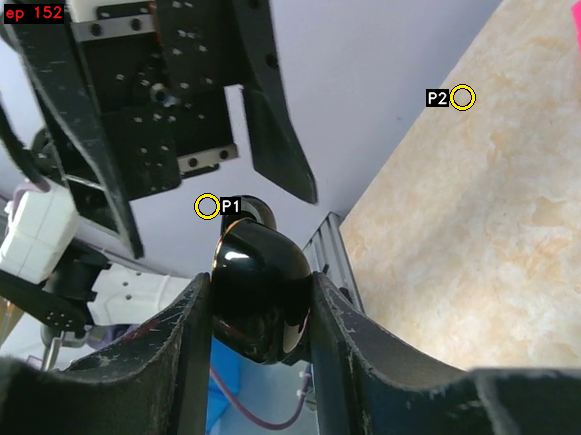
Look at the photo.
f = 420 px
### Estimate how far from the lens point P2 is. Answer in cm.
Roughly 56.9 centimetres.

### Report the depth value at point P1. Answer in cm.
Roughly 78.3 centimetres.

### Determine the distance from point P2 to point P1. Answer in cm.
Roughly 46.9 centimetres.

